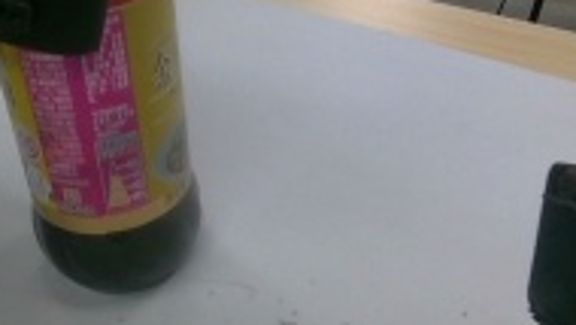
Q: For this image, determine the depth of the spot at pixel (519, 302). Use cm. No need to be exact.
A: The range from the camera to the spot at pixel (519, 302) is 25cm.
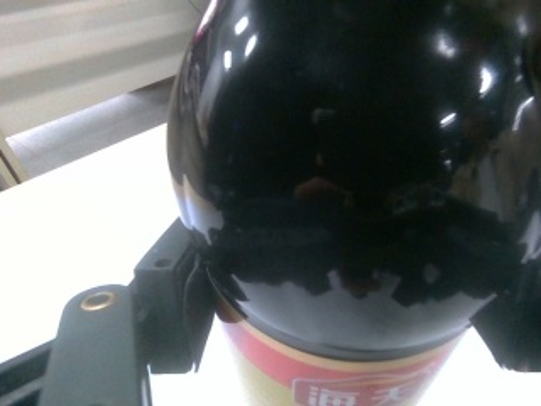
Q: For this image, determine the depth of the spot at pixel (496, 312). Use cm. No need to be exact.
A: The range from the camera to the spot at pixel (496, 312) is 8cm.
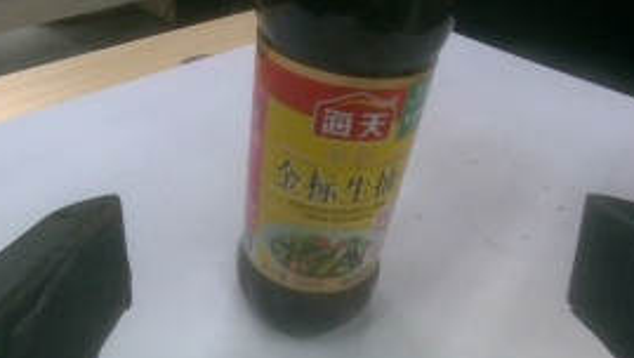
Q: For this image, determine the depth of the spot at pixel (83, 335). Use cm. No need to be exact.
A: The range from the camera to the spot at pixel (83, 335) is 8cm.
